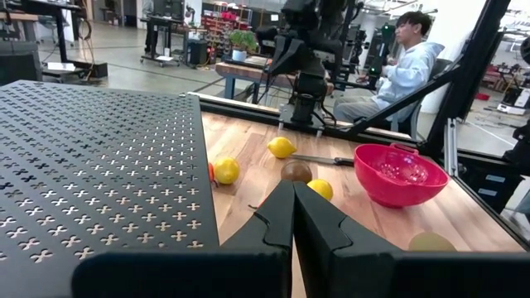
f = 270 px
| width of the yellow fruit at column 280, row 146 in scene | 0.047 m |
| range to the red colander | 0.402 m |
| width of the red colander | 0.142 m |
